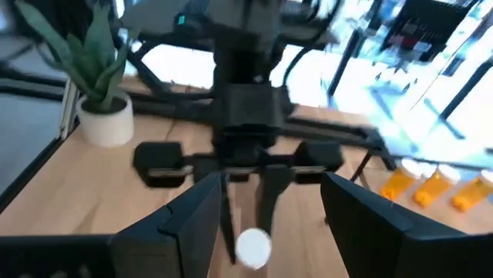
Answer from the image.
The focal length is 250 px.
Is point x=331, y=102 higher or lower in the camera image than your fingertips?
In the camera image, point x=331, y=102 appears higher than the fingertips.
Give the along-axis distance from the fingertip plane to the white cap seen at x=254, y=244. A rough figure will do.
That'd be 2 inches.
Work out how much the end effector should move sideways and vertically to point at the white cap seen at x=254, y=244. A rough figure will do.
Move the gripper 0 inches to the left and 3 inches down.
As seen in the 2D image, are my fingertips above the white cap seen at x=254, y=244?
Yes.
